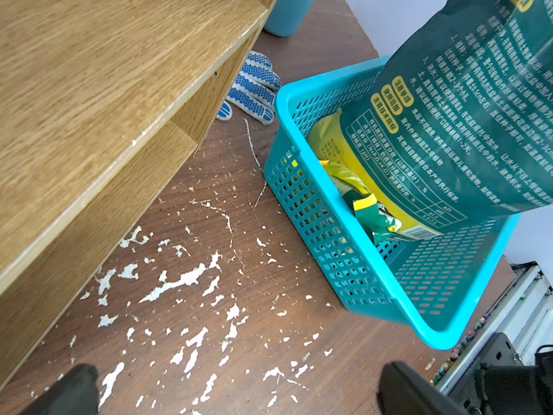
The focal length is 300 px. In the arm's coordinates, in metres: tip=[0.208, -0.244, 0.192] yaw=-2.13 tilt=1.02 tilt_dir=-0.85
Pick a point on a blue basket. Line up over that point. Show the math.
Blue basket: pixel (415, 284)
Going straight down, the gripper lands at: (136, 379)
Error right in the image ≈ 0.289 m
Error up in the image ≈ 0.090 m
Image right, in the arm's axes = (cos(yaw), sin(yaw)) = (cos(-2.13), sin(-2.13)) = (-0.531, -0.848)
Image up, in the arm's axes = (-sin(yaw), cos(yaw)) = (0.848, -0.531)
Move = error right × image right + error up × image up = 0.289 × (-0.531, -0.848) + 0.090 × (0.848, -0.531) = (-0.077, -0.293) m
Target = tip + move = (0.208, -0.244) + (-0.077, -0.293) = (0.131, -0.537) m
Distance to move = √((-0.077)² + (-0.293)²) = 0.303 m
Already lined up (within 0.02 m)? 0.303 ≥ 0.02, so no
